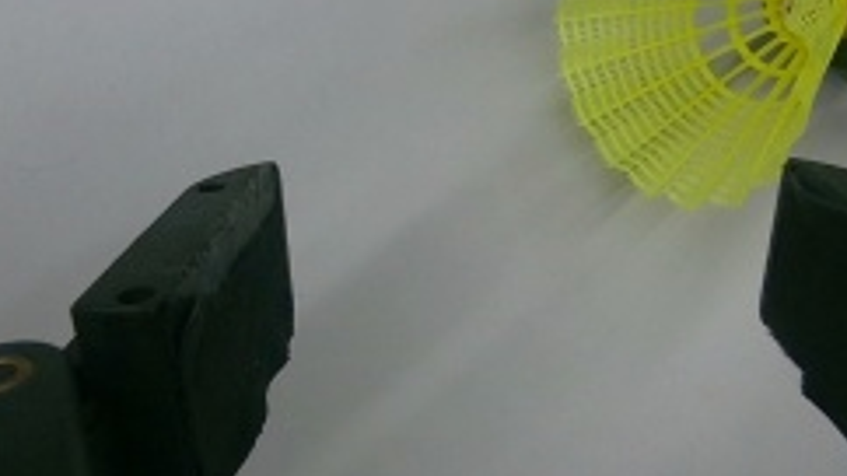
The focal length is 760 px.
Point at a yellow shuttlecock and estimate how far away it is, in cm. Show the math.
Position in the image: (708, 12)
Endpoints: (558, 18), (816, 85)
Apparent size = sqrt((816 - 558)^2 + (85 - 18)^2) = 267 px
Real size ≈ 6.1 cm
Depth = focal length * real size / apparent size = 760 * 6.1 / 267 = 17.4 cm
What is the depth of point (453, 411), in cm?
17.9
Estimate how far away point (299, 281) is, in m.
0.179
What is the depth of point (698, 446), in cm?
18.6
